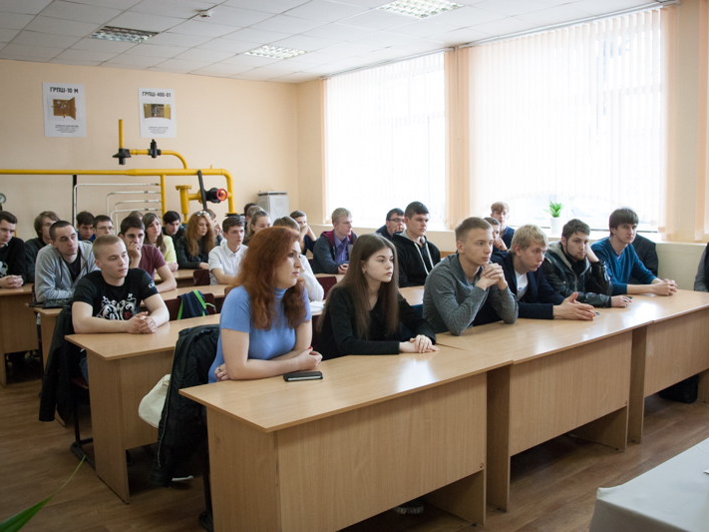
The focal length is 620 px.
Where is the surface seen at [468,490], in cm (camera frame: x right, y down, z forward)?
(50, 99, 271)

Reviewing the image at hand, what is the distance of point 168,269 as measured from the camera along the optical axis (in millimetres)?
4843

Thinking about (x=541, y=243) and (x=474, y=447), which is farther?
(x=541, y=243)

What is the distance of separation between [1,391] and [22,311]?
0.64 m

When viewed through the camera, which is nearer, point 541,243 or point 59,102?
point 541,243

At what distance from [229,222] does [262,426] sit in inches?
140

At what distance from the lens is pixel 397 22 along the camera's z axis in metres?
6.37

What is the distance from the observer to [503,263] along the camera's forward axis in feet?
11.9

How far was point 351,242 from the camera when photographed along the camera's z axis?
265 inches

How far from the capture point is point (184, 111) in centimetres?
901

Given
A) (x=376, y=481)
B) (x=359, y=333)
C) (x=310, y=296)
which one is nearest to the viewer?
(x=376, y=481)

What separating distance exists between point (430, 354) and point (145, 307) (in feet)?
6.18

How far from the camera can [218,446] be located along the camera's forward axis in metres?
2.23

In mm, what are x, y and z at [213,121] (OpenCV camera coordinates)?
(-2093, -2156, 9267)

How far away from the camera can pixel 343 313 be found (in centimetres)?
286

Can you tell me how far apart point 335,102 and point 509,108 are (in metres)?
3.23

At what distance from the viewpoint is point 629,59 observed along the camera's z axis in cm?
583

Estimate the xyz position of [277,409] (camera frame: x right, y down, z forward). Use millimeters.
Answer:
(-252, 472, 2038)

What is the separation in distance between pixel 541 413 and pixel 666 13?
442cm

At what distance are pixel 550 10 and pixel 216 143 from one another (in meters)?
5.28

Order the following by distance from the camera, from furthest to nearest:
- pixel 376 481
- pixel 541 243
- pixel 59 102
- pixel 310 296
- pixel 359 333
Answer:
pixel 59 102 → pixel 310 296 → pixel 541 243 → pixel 359 333 → pixel 376 481

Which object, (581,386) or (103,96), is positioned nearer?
(581,386)

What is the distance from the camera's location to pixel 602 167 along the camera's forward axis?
6131 mm
